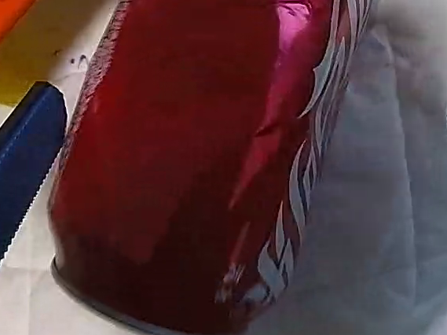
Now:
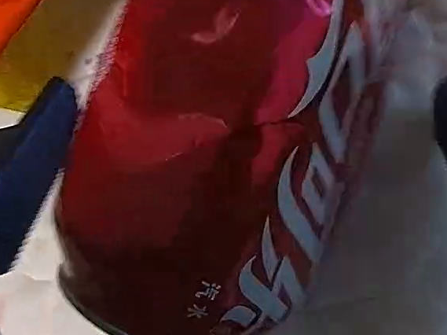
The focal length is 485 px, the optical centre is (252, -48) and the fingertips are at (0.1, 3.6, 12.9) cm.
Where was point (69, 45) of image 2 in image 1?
[57, 43]
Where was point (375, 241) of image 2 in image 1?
[340, 233]
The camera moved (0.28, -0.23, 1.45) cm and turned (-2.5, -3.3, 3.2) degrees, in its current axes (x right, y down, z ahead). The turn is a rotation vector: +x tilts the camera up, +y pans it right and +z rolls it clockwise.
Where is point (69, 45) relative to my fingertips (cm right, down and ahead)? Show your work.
Same point in image 1: (57, 43)
Lens distortion: too large to triangulate
Estimated depth ≈ 18.3 cm
Right of the camera ≈ -7.4 cm
Down from the camera ≈ 3.7 cm
From the fingertips = (right, down, depth) - fingertips = (-7.4, 3.7, 18.3) - (0.1, 3.6, 12.9) = (-7.5, 0.1, 5.4) cm
Would the fingertips close on that exact spot? no
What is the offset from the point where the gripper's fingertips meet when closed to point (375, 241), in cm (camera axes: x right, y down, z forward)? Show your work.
Same point in image 1: (340, 233)
Lens distortion: too large to triangulate
Estimated depth ≈ 10.9 cm
Right of the camera ≈ 3.3 cm
Down from the camera ≈ 7.7 cm
From the fingertips = (right, down, depth) - fingertips = (3.3, 7.7, 10.9) - (0.1, 3.6, 12.9) = (3.2, 4.1, -2.0) cm
Would the fingertips close on that exact spot? no
